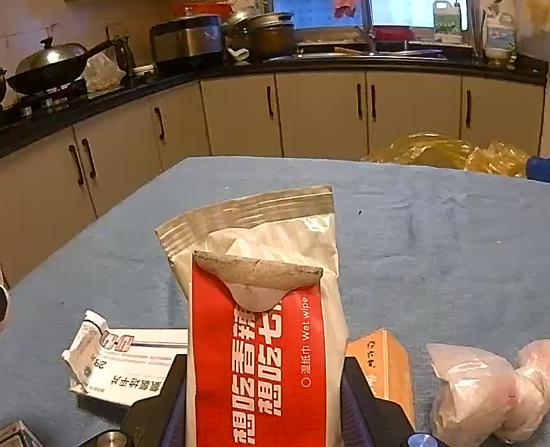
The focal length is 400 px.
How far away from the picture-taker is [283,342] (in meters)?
0.11

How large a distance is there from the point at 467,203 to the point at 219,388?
38.3 centimetres

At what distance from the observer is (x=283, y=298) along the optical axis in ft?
0.38

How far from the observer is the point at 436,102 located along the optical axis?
1.38 metres

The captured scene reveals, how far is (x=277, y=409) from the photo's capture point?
0.10 metres

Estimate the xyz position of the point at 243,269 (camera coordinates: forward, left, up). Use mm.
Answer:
(116, 9, -13)

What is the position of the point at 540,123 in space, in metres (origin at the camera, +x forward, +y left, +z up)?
(1.249, -1.013, 0.406)

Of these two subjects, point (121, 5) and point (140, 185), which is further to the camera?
point (121, 5)

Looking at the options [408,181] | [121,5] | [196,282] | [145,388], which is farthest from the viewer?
[121,5]

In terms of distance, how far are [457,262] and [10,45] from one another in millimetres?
1741

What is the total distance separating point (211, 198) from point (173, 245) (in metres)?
0.34

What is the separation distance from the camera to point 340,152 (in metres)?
1.61

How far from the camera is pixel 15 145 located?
871mm

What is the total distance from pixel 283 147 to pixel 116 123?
726 millimetres

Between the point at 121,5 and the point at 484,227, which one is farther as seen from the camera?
the point at 121,5

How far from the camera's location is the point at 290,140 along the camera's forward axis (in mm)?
1665

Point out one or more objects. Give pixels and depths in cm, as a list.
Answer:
- red-and-white wet wipe packet [262, 367]: 10.4 cm
- knotted plastic bag [498, 390]: 13.8 cm

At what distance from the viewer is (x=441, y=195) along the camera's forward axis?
0.42 meters
